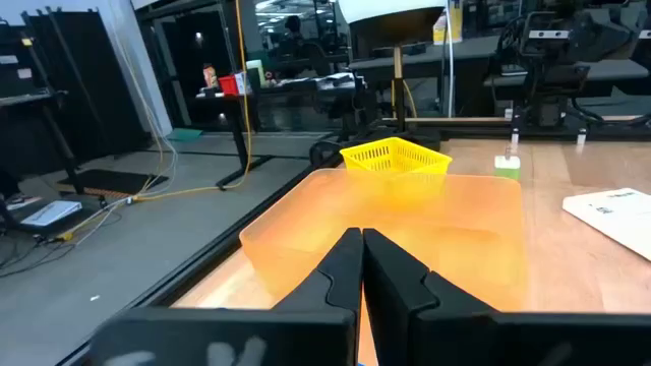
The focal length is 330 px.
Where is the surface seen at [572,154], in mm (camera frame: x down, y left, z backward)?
(-56, -418, -560)

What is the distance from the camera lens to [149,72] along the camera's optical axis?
439.9 centimetres

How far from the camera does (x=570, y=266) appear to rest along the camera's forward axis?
321 millimetres

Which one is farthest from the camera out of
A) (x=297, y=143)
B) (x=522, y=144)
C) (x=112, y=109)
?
(x=112, y=109)

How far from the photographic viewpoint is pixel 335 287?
66mm

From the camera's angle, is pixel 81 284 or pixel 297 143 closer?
pixel 81 284

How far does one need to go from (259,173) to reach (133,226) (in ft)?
3.692

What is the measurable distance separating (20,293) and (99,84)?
2.985m

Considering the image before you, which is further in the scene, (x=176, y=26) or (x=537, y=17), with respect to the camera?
(x=176, y=26)

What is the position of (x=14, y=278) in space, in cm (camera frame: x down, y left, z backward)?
(57.4, 196.7, -204.5)

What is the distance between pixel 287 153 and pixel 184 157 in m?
1.329

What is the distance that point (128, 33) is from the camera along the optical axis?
4139mm

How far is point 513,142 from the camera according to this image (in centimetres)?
64.5

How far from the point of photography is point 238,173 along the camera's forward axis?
3.143 meters

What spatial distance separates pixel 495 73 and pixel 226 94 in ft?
6.822

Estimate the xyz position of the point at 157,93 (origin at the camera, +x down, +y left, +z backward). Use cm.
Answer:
(-129.0, 237.3, -452.1)

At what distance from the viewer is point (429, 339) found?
0.054 m

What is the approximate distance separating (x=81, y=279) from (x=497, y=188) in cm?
235.2

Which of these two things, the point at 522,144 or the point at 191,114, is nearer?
the point at 522,144

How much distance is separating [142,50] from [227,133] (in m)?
1.489

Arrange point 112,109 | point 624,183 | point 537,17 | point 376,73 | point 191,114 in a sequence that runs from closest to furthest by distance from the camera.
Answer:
1. point 624,183
2. point 537,17
3. point 376,73
4. point 112,109
5. point 191,114

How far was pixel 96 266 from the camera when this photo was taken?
2.045 metres

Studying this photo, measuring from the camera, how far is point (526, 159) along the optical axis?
1.865 ft
